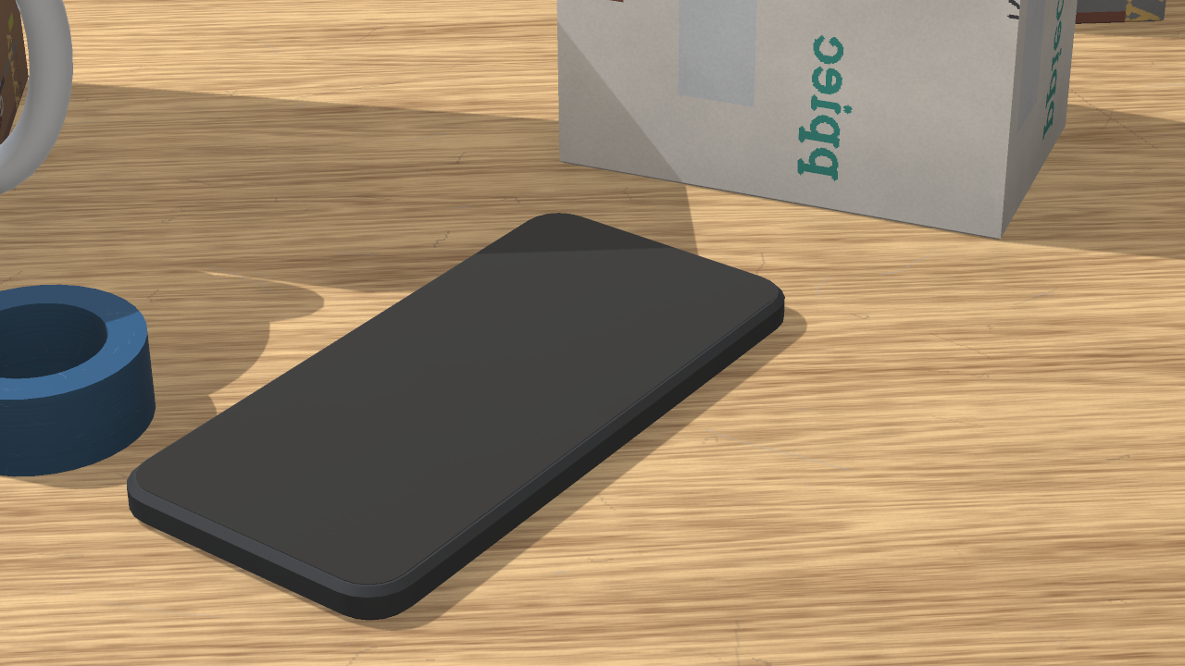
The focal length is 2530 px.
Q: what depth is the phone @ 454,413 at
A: Around 21.2 inches.
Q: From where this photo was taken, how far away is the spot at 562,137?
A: That's 25.7 inches.
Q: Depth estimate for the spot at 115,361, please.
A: 21.1 inches from the camera.
